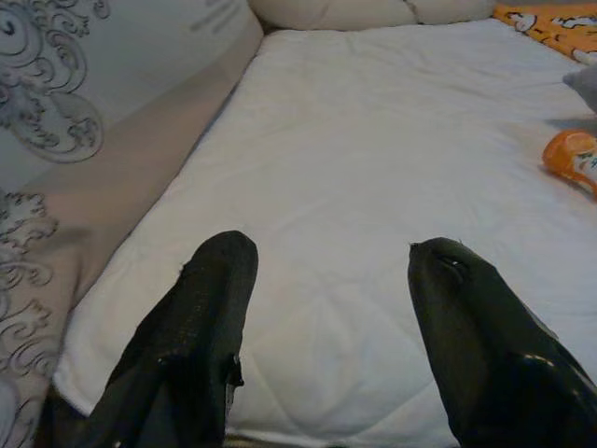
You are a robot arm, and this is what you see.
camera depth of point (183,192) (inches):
18.4
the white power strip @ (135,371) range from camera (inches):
White power strip not found.
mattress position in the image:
(373,159)
